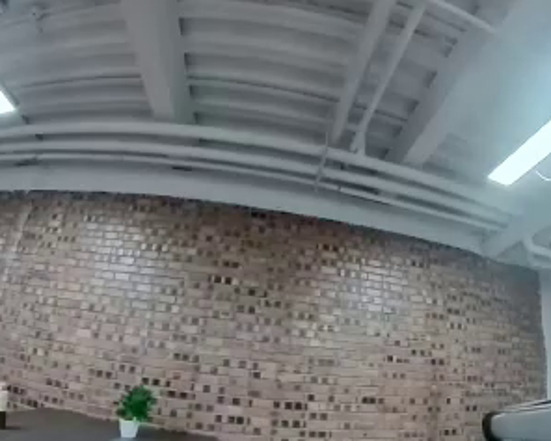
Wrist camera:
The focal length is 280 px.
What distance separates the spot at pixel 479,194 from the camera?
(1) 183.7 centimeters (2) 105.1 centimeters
1
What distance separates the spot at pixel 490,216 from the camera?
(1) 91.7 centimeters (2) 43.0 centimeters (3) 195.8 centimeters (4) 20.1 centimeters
3
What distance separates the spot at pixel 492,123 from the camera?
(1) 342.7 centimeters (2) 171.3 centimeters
2
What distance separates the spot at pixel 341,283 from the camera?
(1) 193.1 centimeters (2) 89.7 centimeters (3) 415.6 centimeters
1
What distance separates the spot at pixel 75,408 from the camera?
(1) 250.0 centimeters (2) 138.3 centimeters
2
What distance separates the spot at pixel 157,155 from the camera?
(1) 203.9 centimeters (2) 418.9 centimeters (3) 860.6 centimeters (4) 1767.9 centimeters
1
